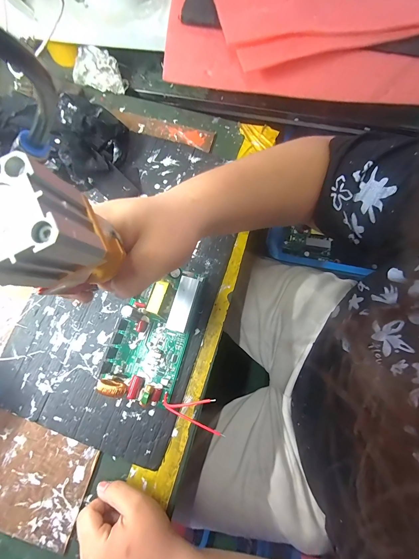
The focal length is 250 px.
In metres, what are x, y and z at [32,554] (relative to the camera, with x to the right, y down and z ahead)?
(-0.210, 0.326, 0.302)

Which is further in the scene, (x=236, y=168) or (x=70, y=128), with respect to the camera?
(x=70, y=128)

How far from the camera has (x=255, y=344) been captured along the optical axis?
52.4 cm

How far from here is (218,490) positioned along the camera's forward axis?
433 mm

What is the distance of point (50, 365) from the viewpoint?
34.7 centimetres

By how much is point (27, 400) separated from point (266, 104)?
0.60m

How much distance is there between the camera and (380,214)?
0.24m

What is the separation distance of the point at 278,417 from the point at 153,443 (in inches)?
9.31

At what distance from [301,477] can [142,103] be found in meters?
0.69

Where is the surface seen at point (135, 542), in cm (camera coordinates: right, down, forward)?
(-7.4, 26.5, 25.6)

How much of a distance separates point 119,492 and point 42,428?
0.440 ft

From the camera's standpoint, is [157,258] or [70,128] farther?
[70,128]

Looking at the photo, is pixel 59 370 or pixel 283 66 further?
pixel 283 66

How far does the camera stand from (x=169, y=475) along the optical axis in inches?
12.63

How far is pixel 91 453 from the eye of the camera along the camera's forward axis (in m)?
0.32

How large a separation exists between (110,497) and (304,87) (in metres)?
0.62

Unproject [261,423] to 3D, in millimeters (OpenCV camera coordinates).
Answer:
(96, 267, 474)

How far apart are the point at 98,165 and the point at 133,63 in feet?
0.91

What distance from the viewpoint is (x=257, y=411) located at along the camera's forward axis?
1.643 feet

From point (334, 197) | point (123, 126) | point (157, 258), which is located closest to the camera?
point (157, 258)

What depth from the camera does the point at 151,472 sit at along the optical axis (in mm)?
321

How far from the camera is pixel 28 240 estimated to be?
0.304ft

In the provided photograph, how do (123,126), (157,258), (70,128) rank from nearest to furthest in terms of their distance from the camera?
(157,258) → (70,128) → (123,126)
